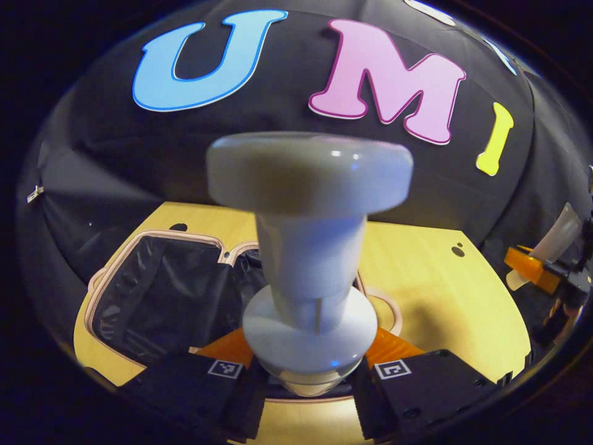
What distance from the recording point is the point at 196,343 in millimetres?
193

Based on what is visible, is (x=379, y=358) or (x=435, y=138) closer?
(x=379, y=358)

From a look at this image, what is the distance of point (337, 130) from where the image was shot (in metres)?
0.365

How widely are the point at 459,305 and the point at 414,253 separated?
22.2 cm

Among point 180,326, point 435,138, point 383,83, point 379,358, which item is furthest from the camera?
point 435,138

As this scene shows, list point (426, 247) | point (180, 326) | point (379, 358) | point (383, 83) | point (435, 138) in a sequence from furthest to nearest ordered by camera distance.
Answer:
1. point (426, 247)
2. point (435, 138)
3. point (383, 83)
4. point (180, 326)
5. point (379, 358)

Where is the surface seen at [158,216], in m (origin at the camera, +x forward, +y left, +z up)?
(0.516, 0.433, 0.023)

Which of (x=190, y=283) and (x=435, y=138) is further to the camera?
(x=435, y=138)

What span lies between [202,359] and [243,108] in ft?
1.364

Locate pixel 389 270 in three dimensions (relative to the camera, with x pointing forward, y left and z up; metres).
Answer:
(0.433, -0.222, -0.131)

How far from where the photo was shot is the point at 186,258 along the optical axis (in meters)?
0.336

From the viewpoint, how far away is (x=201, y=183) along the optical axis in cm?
48.4

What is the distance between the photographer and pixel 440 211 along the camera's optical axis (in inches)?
20.88

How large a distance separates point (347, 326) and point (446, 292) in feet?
1.588

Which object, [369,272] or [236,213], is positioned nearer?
[369,272]

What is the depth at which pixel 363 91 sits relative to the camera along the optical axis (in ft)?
0.966

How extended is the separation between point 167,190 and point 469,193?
95.5 centimetres

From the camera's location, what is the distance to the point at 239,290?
1.089 ft

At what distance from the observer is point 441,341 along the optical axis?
0.844 ft

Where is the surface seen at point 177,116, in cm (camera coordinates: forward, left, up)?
(30.7, 25.8, 25.2)

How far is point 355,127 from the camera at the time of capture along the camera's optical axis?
35.7 centimetres

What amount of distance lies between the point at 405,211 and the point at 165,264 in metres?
0.632

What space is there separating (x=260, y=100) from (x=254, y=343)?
40.5cm
